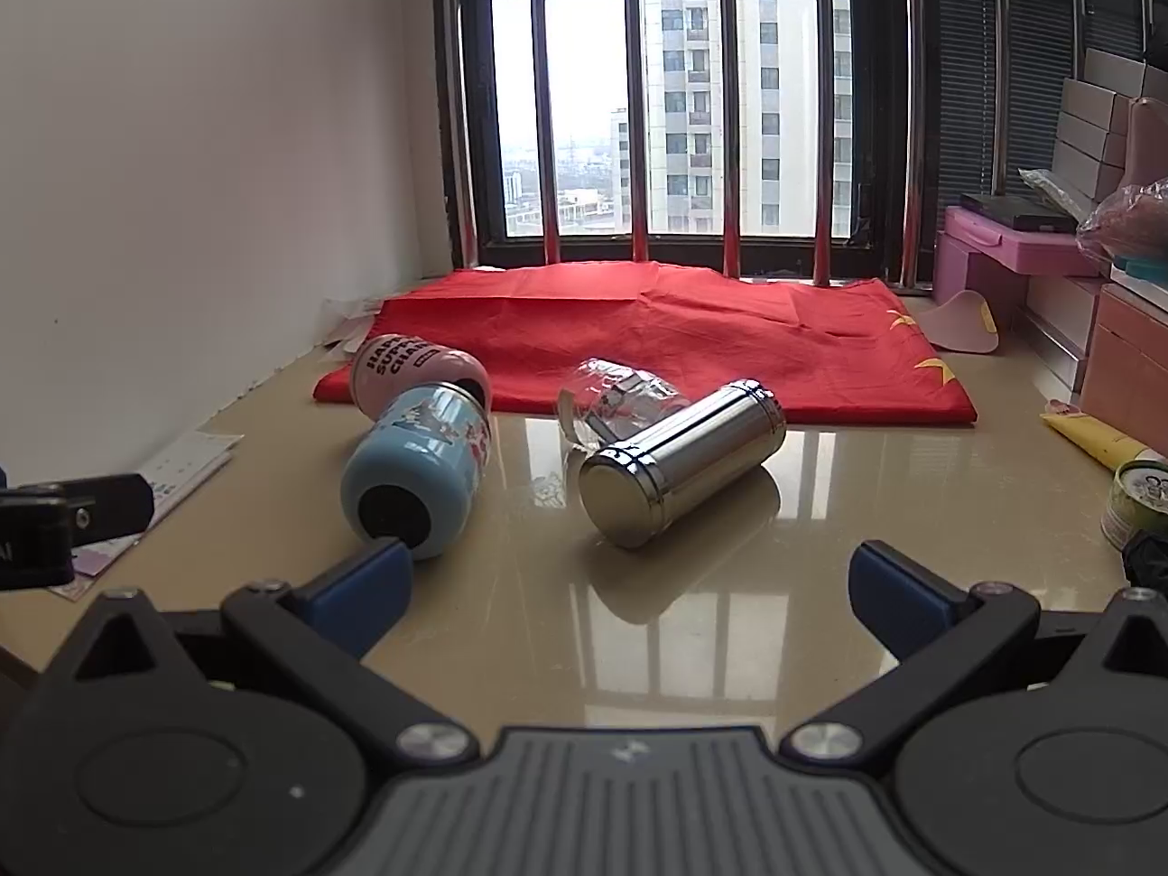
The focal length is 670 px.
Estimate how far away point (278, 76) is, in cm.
65.4
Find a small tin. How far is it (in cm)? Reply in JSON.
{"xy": [412, 478], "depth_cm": 35.9}
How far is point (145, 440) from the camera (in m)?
0.503
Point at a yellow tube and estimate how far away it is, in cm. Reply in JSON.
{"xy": [1108, 445], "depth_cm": 43.7}
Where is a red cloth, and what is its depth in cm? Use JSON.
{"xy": [843, 356], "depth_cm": 66.7}
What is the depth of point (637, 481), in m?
0.373
